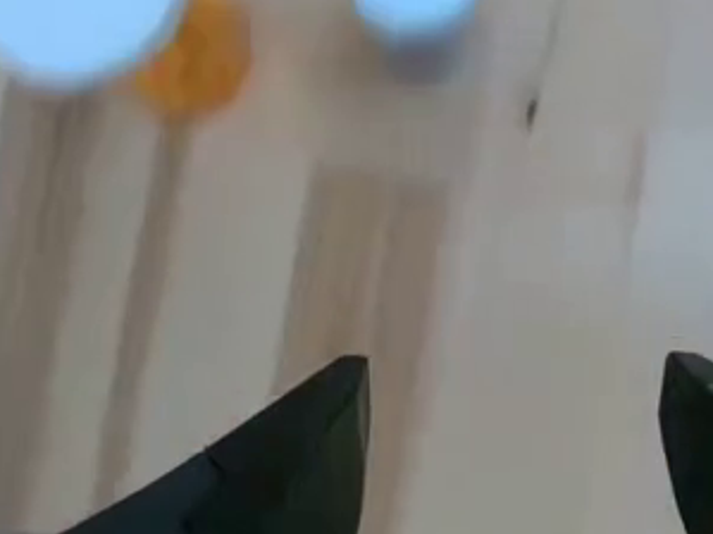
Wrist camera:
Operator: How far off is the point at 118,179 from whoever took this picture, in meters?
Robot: 0.220 meters.
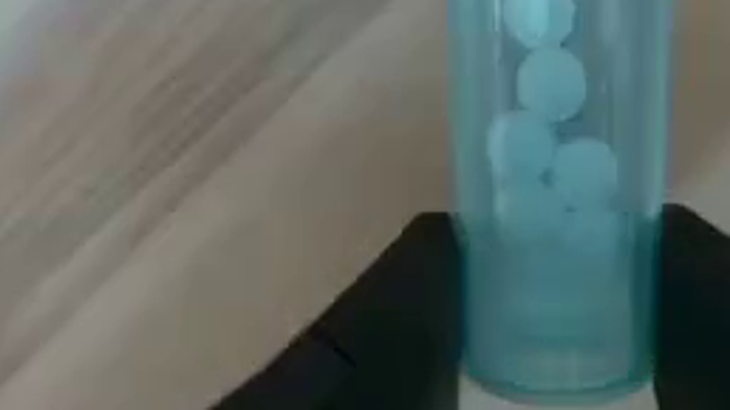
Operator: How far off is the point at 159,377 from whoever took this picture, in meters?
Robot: 0.131 meters.
